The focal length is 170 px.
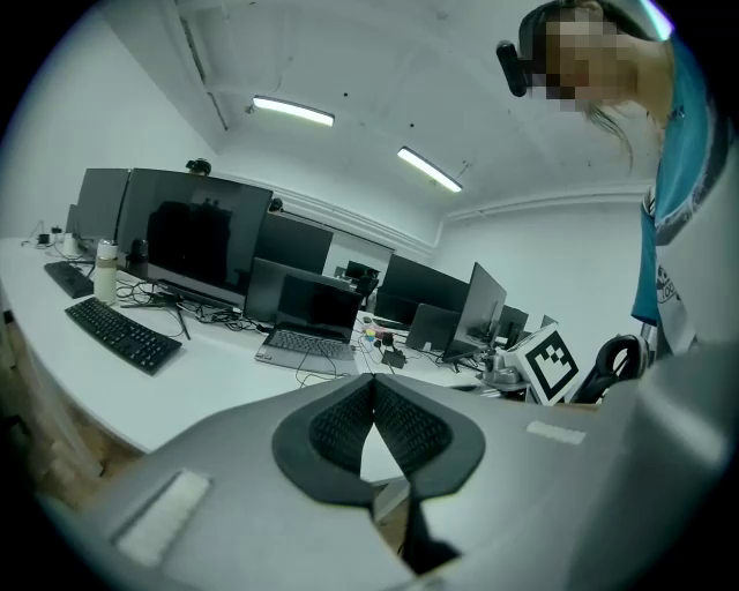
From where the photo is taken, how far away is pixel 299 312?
2.105 ft

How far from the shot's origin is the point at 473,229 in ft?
9.665

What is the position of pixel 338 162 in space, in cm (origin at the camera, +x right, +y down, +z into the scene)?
(-61.7, -246.5, 281.0)

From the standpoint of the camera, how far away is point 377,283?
3.009m

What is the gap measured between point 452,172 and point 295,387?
3515mm

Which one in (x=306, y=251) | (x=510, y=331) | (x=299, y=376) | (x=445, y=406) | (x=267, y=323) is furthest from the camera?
(x=510, y=331)

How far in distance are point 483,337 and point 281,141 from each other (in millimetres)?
4103

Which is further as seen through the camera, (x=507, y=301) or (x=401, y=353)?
(x=507, y=301)

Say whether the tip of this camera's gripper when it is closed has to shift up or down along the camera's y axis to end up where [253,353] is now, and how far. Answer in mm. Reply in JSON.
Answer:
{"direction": "down", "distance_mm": 125}

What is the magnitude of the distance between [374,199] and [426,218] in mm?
1220

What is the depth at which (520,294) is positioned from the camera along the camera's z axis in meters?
2.002

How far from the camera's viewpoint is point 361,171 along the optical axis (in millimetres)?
2969

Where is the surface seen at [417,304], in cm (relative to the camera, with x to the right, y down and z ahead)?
(26.3, 6.6, 98.2)

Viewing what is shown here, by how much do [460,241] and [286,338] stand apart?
139.39 inches

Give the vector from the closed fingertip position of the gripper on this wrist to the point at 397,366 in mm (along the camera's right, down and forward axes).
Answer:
(93, 232, 529)

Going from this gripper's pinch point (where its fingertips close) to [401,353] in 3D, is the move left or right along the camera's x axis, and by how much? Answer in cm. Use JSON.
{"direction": "right", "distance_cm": 11.6}

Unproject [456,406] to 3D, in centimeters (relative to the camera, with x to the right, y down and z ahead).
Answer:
(3.7, 5.1, 6.4)

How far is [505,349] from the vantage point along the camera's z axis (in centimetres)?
143.5

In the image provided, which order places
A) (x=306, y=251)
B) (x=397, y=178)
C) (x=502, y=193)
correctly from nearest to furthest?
(x=306, y=251) < (x=502, y=193) < (x=397, y=178)

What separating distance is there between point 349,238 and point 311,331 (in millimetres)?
3242

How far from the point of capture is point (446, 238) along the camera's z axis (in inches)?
139.79

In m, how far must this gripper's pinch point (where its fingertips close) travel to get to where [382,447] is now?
0.309

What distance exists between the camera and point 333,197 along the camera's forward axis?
292.1cm

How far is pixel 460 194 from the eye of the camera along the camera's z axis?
9.563ft

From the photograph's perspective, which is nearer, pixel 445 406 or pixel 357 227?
pixel 445 406

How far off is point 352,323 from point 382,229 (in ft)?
9.920

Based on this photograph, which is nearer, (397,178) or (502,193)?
(502,193)
